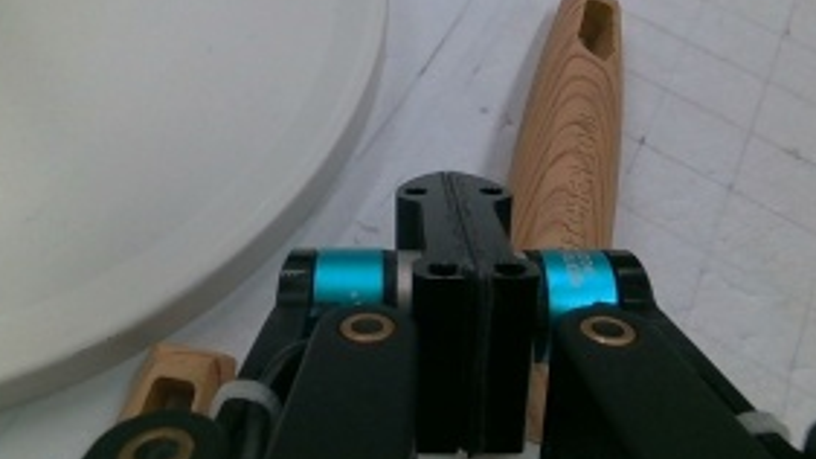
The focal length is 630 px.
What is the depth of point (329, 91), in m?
0.141
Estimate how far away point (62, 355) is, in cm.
11.0
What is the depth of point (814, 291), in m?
0.142
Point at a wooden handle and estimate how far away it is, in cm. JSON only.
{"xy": [567, 146], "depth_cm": 13.0}
